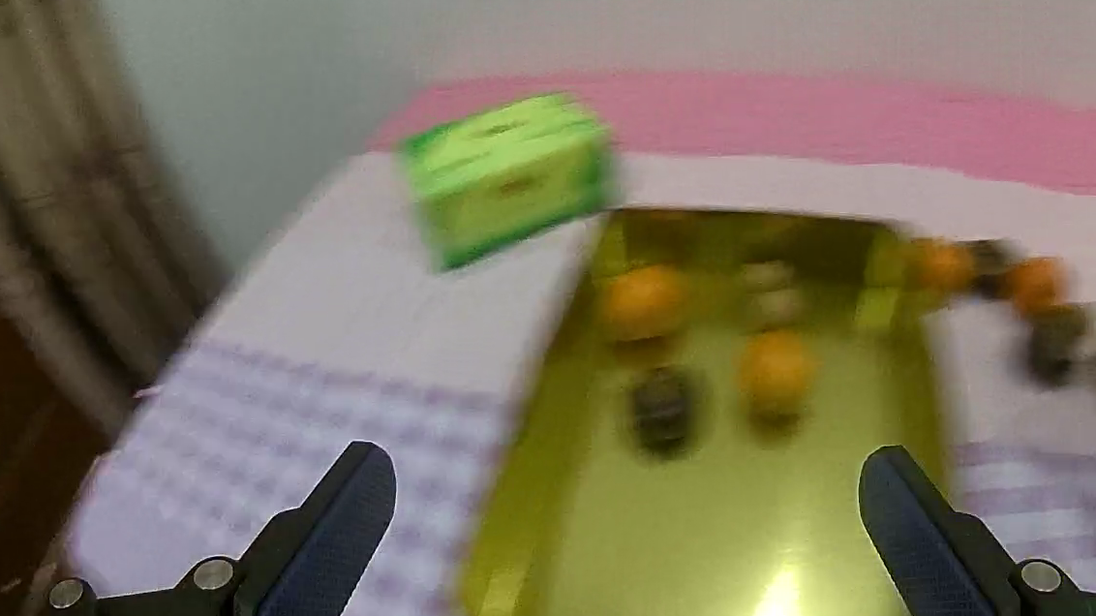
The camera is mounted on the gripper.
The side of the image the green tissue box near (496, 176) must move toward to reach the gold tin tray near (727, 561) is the right.
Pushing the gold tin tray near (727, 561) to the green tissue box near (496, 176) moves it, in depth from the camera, farther
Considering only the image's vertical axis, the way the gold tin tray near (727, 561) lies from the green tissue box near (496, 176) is down.
